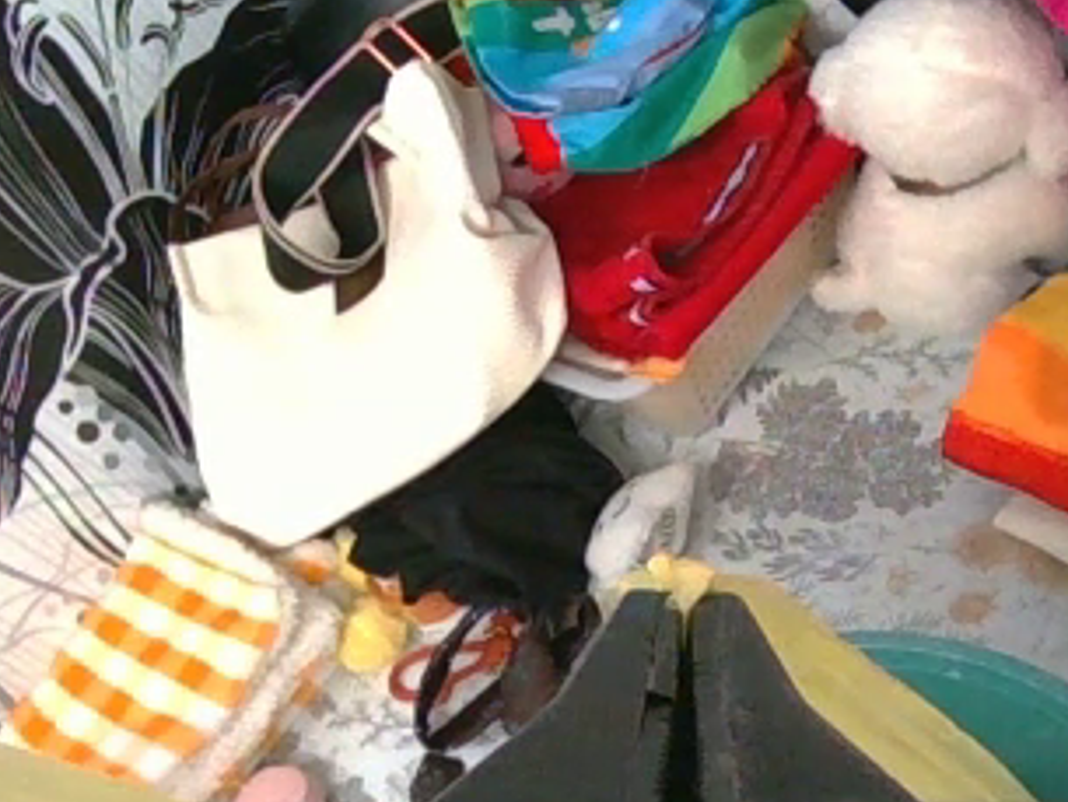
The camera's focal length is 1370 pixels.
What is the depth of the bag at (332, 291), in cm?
83.1
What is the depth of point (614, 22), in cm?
82.6
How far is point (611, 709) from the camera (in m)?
0.105
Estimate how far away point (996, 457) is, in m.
0.720
